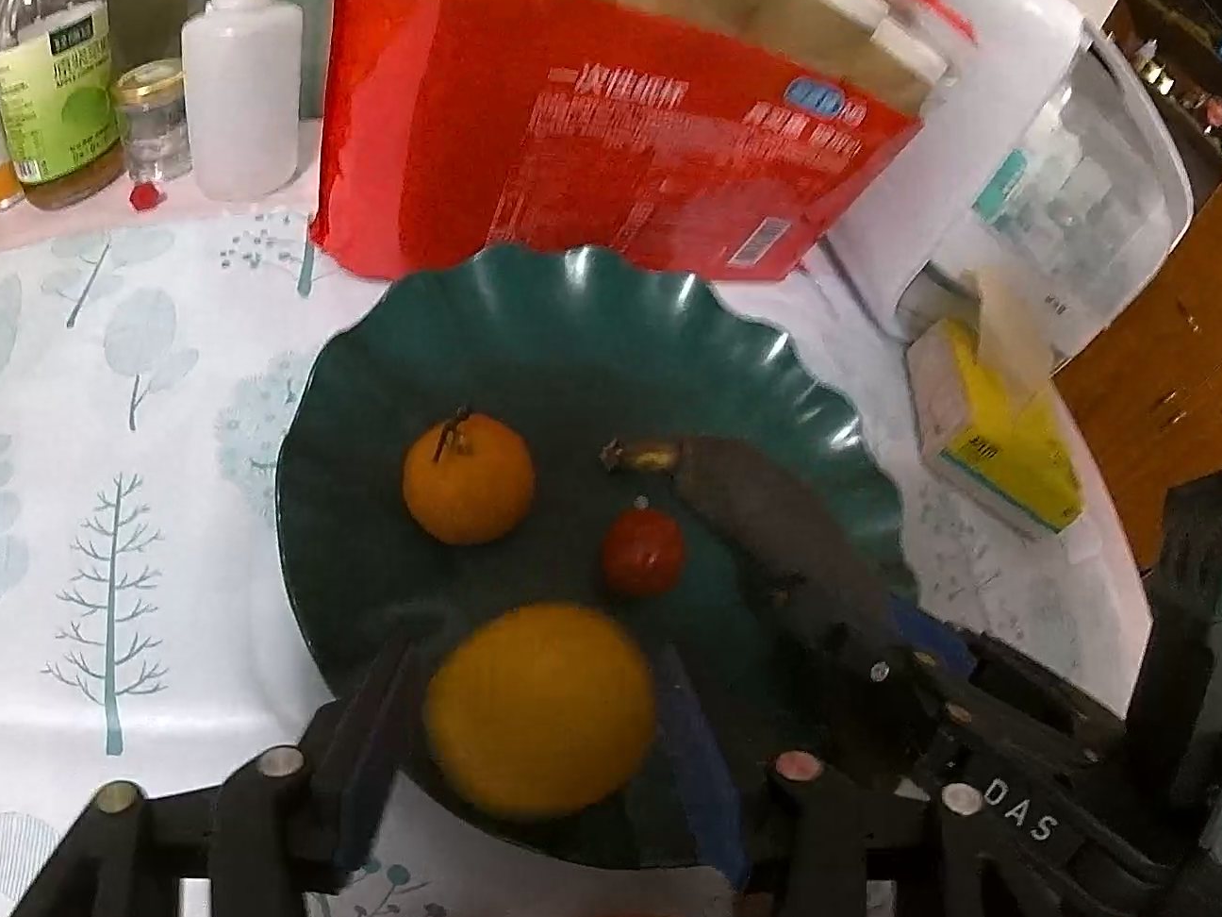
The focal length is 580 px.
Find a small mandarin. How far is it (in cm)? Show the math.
Pixel: (470, 478)
Edges: (422, 527), (517, 432)
Apparent size = sqrt((517 - 422)**2 + (527 - 432)**2) = 134 px
Physical size ~ 4.1 cm
Depth = focal length * physical size / apparent size = 580 * 4.1 / 134 = 17.7 cm
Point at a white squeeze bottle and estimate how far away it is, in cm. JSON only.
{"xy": [242, 103], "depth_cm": 20.6}
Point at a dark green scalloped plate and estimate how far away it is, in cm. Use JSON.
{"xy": [581, 309], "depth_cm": 24.8}
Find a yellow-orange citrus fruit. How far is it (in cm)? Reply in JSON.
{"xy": [540, 712], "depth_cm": 10.0}
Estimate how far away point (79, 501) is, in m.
0.163
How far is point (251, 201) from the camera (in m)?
0.256
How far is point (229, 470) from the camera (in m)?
0.186
